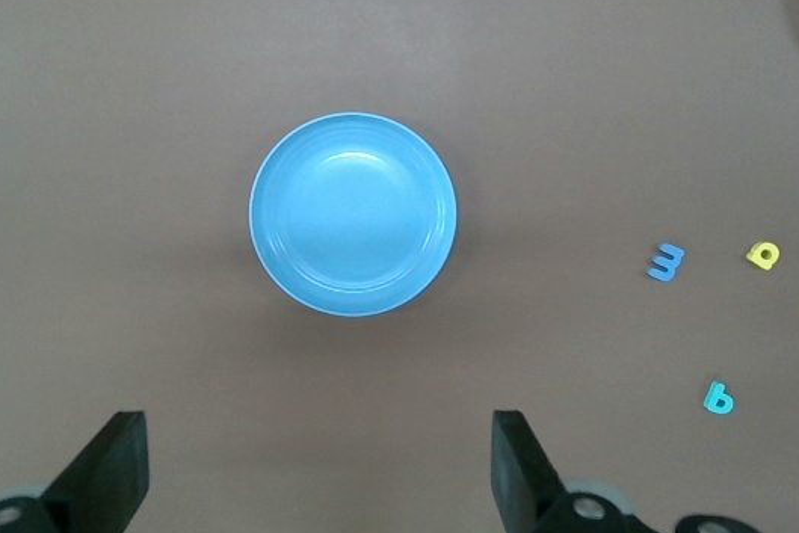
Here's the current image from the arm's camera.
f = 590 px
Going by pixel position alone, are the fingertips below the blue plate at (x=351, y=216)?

Yes.

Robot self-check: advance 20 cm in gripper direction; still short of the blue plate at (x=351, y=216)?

Yes.

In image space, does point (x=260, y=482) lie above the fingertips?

No.

